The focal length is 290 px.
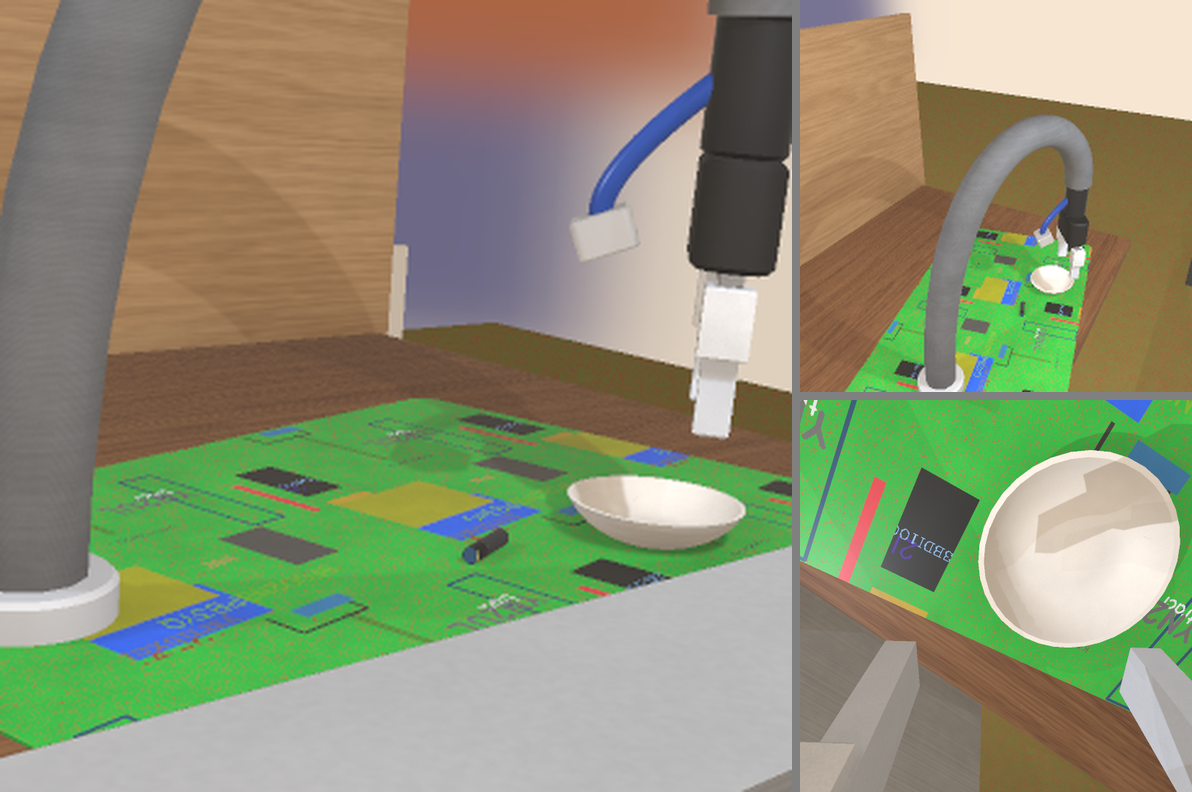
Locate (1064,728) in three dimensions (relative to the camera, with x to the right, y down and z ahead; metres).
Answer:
(0.056, 0.107, 0.235)

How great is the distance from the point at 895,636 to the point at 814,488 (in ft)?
0.336

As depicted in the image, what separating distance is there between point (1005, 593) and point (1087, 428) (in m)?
0.100

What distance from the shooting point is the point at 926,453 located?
0.514 feet

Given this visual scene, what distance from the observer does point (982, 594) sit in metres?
0.188

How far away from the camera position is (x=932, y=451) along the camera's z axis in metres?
0.157

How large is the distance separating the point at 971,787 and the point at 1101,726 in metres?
0.499

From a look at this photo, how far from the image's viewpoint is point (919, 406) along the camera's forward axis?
0.149 meters

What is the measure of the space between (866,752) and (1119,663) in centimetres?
19.1

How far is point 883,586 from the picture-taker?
0.605ft

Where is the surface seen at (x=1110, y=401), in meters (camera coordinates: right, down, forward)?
(0.060, -0.101, 0.150)

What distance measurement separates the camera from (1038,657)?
208mm

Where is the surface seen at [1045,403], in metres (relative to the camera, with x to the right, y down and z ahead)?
(0.025, -0.100, 0.150)

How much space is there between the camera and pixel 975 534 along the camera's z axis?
17.4 cm

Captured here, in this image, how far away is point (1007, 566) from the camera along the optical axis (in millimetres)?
173

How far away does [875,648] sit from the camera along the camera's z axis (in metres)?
0.718
